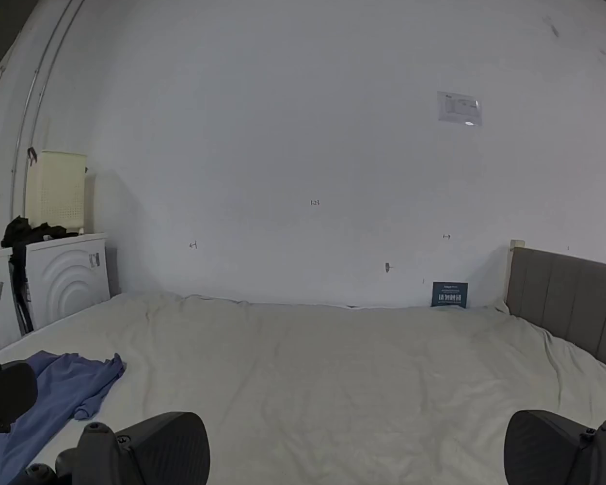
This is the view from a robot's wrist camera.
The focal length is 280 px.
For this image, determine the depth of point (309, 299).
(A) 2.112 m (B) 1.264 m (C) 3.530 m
(B)
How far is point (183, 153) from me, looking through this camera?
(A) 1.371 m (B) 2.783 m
(A)
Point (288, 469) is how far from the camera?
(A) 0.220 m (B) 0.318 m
(B)
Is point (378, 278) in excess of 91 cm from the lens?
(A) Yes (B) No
(A)
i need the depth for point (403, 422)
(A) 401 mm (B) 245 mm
(A)
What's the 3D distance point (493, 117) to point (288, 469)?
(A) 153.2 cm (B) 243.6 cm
(A)
